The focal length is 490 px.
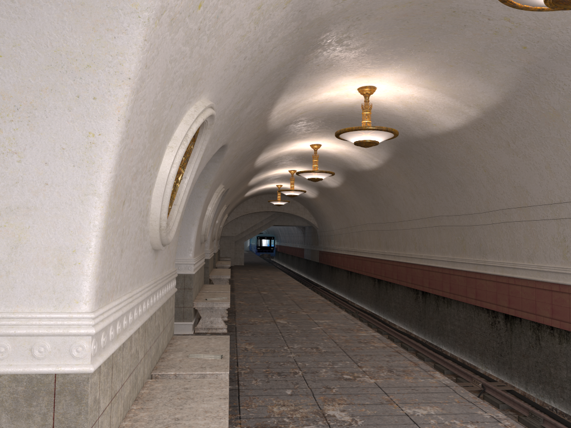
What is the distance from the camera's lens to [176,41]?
2381 mm

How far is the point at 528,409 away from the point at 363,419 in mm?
4132

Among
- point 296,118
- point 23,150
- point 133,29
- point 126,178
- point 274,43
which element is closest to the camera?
point 133,29

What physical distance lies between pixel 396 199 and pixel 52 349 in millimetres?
12263

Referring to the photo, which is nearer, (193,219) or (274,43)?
(274,43)

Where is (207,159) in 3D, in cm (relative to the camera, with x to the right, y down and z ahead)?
(-92, -64, 578)

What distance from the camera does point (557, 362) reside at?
7686 millimetres

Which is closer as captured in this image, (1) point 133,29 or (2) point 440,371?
(1) point 133,29

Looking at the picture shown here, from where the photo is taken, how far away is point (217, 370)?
157 inches

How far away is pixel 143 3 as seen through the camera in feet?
6.13

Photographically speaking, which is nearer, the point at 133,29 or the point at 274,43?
the point at 133,29

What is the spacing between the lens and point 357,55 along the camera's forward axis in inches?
250

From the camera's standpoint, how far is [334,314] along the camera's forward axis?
1052cm

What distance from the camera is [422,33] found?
5.81 meters

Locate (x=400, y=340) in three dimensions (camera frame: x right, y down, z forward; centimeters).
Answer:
(290, 320, 1251)

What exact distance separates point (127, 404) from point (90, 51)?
6.83 ft

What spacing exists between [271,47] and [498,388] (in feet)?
23.5

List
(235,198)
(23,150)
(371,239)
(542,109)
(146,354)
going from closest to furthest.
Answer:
1. (23,150)
2. (146,354)
3. (542,109)
4. (371,239)
5. (235,198)

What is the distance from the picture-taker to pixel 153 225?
3435 millimetres

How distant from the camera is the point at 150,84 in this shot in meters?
2.31

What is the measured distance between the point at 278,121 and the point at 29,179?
6.72 m

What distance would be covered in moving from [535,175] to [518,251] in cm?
160

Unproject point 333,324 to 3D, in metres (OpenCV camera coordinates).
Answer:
(0.90, 2.06, 9.20)
